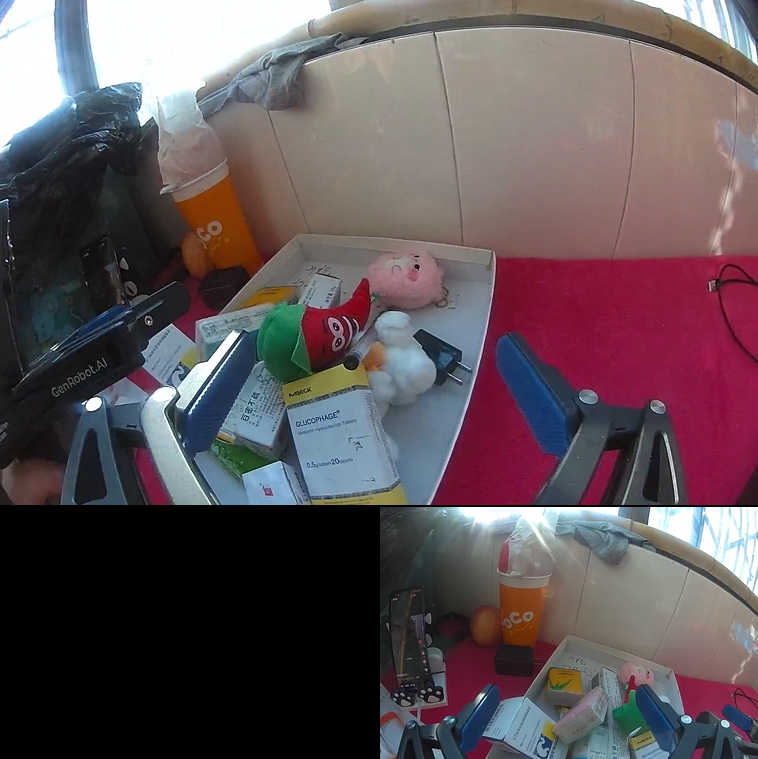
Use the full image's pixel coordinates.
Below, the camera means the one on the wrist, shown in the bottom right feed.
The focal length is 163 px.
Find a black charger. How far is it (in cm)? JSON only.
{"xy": [514, 660], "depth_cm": 25.5}
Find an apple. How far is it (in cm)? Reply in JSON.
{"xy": [486, 626], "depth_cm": 27.8}
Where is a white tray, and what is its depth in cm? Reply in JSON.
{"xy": [609, 659], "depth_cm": 33.2}
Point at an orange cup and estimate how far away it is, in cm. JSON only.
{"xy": [519, 611], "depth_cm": 24.1}
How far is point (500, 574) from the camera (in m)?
0.209
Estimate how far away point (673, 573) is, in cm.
24.5
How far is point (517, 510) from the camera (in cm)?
23.8
